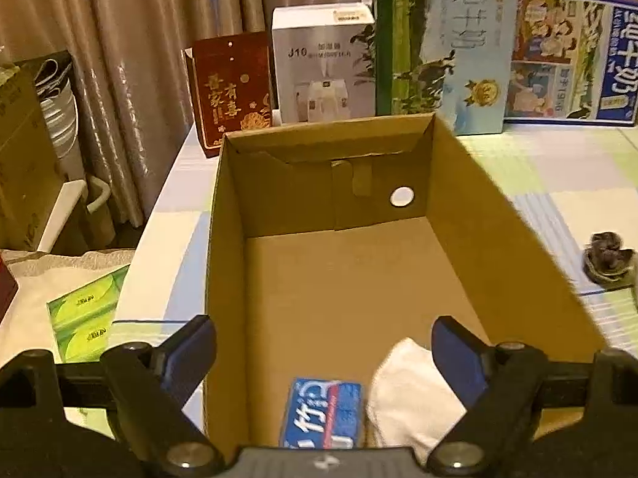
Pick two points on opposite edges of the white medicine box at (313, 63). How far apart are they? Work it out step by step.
Real span ≈ 12.9 cm
Edge pixels: (275, 65), (372, 60)
Apparent span = √((372 − 275)² + (65 − 60)²) = 97 px
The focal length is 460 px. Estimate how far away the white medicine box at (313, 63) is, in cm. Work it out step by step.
Depth = focal length × real span / apparent span = 460 × 12.9 / 97 = 61.2 cm
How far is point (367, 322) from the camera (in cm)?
39.9
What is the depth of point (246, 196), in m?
0.464
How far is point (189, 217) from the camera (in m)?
0.538
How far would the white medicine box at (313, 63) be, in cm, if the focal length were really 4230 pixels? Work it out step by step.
Depth = focal length × real span / apparent span = 4230 × 12.9 / 97 = 562.5 cm
